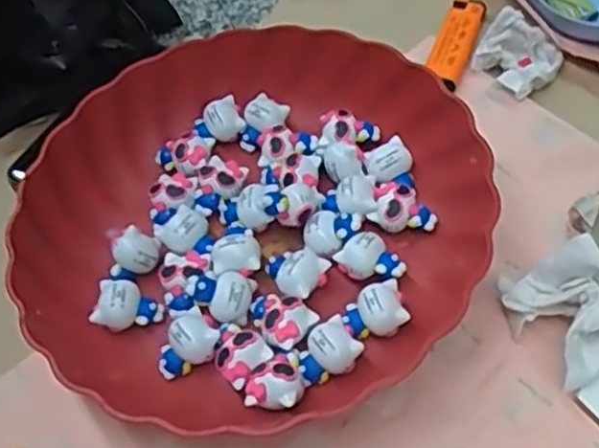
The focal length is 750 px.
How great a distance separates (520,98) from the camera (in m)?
0.459

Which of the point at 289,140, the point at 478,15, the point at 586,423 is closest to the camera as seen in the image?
the point at 586,423

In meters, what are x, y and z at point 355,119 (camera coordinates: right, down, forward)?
(0.033, -0.063, 0.444)

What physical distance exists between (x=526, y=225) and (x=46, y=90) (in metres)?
0.317

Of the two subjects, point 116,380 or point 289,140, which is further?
point 289,140

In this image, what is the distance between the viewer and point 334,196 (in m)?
0.417

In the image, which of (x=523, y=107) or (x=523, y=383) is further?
(x=523, y=107)

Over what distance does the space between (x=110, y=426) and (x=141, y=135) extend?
0.566 ft

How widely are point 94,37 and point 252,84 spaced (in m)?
0.131

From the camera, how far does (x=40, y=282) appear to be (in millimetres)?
390

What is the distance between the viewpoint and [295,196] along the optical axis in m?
0.400

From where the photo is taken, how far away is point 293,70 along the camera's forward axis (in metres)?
0.455

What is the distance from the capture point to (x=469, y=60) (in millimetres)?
475

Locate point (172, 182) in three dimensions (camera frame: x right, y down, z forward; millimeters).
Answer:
(-72, -24, 429)

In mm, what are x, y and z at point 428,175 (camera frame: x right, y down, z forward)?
(74, -28, 425)

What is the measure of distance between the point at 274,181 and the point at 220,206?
34 mm

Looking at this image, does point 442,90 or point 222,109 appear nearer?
point 442,90

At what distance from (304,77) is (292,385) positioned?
19.6 cm

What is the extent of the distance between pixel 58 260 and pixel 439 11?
29.7 centimetres

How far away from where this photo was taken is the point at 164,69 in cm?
45.3

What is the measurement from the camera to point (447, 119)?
411mm

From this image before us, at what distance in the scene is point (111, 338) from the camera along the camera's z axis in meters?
0.392

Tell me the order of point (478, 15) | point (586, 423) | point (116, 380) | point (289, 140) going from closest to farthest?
1. point (586, 423)
2. point (116, 380)
3. point (289, 140)
4. point (478, 15)
